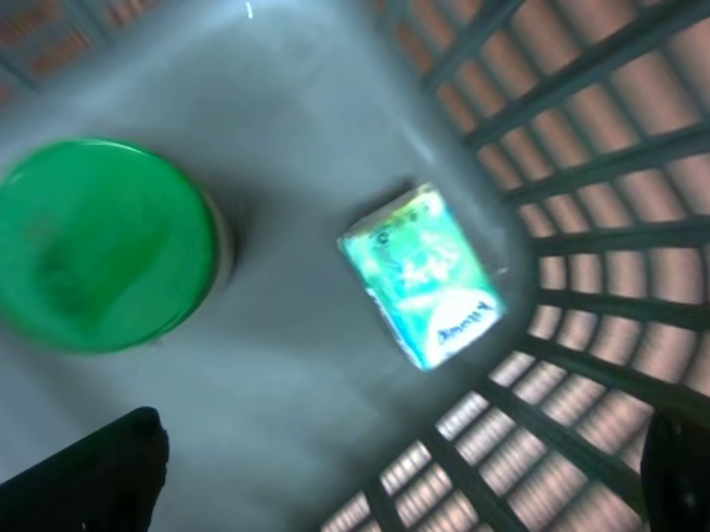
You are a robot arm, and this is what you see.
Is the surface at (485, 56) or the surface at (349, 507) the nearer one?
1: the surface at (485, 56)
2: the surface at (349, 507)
1
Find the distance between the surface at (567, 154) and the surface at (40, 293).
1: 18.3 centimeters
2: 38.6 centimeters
1
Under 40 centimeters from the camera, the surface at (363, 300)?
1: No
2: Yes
2
